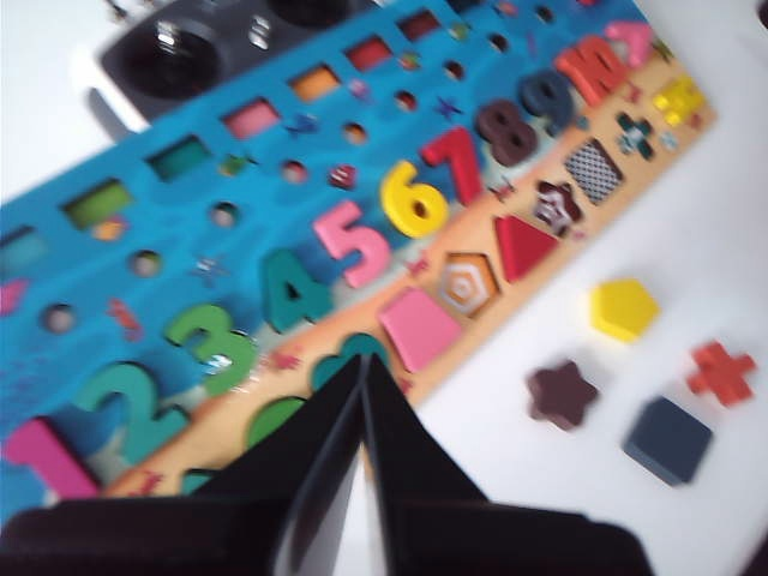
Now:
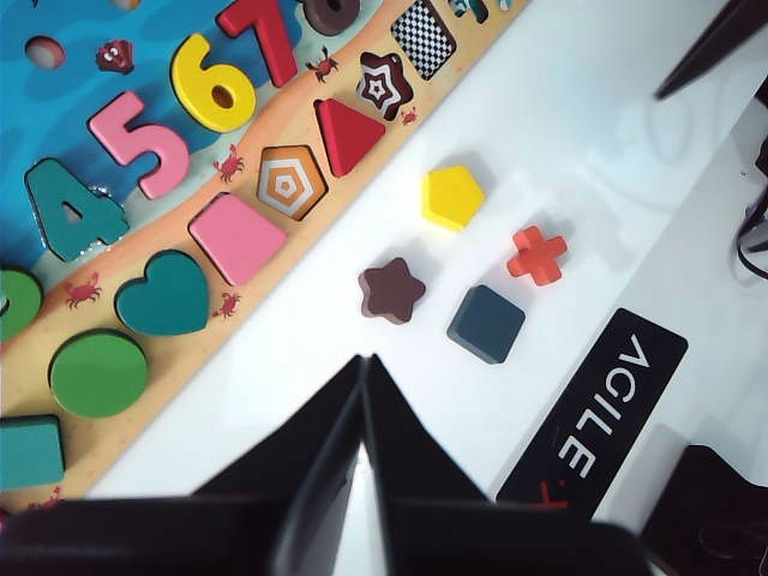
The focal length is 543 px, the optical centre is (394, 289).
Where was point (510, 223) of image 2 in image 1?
[687, 338]
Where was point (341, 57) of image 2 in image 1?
[519, 184]
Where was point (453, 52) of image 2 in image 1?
[621, 184]
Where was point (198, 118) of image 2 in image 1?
[397, 225]
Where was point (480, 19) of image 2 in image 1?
[646, 158]
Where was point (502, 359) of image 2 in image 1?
[687, 480]
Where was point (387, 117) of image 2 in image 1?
[558, 234]
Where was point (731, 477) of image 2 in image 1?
out of view
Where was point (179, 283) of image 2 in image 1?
hidden
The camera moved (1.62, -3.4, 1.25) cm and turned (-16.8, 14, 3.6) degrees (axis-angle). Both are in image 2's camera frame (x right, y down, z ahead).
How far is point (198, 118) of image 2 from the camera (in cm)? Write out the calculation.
Same point in image 1: (397, 225)
Lens distortion: small
With the camera's turn undone = (397, 225) rotated by (16.8, -14, -3.6) degrees = (245, 51)
Disparity in y = 51 − 118 = -67 px
Pixels from centre = 51 − 289 = -238 px
Depth = (focal length × move down − pixels from centre × move ahead) ÷ disparity = (543 × (-3.4) − (-238) × 1.25) ÷ (-67) = (-1846.2 − (-297.5)) ÷ (-67) = -1548.7 ÷ (-67) = 23.1 cm
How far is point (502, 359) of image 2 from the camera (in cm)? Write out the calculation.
Same point in image 1: (687, 480)
Lens distortion: small
With the camera's turn undone = (687, 480) rotated by (16.8, -14, -3.6) degrees = (528, 292)
Disparity in y = 292 − 359 = -67 px
Pixels from centre = 292 − 289 = 3 px
Depth = (focal length × move down − pixels from centre × move ahead) ÷ disparity = (543 × (-3.4) − 3 × 1.25) ÷ (-67) = (-1846.2 − 3.75) ÷ (-67) = -1849.95 ÷ (-67) = 27.6 cm
